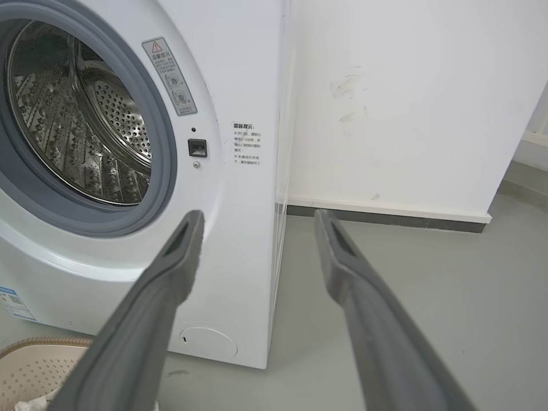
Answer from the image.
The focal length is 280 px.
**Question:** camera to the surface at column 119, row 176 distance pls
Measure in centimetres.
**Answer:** Around 72.6 centimeters.

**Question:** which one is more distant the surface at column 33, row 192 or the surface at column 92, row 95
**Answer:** My answer is the surface at column 92, row 95.

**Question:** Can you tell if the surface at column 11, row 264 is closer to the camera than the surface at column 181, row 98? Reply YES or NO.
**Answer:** NO

